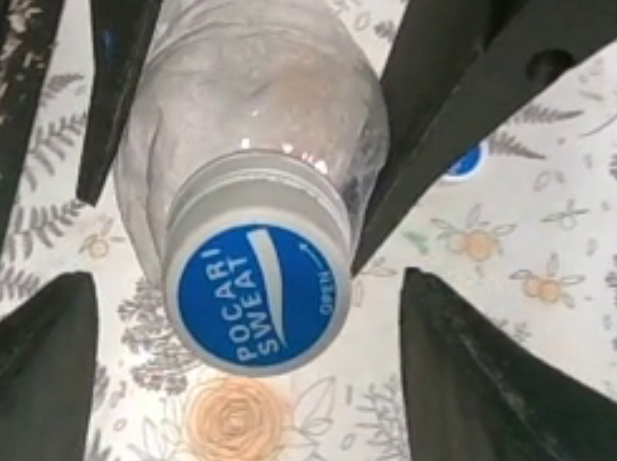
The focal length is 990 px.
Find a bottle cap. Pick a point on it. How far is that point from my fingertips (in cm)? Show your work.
Where the fingertips would meet: pixel (248, 294), depth ≈ 14.9 cm
Bottle cap: pixel (260, 230), depth ≈ 15.0 cm
Forward = object depth − fingertip depth = 15.0 − 14.9 = 0.1 cm
Right of the fingertips ≈ 0.2 cm
Down from the fingertips ≈ -1.0 cm
Distance = √(forward² + right² + down²) = √(0.1² + 0.2² + (-1.0)²) = 1.0 cm
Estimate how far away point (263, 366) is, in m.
0.155
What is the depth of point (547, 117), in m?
0.440
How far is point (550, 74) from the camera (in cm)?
18.6
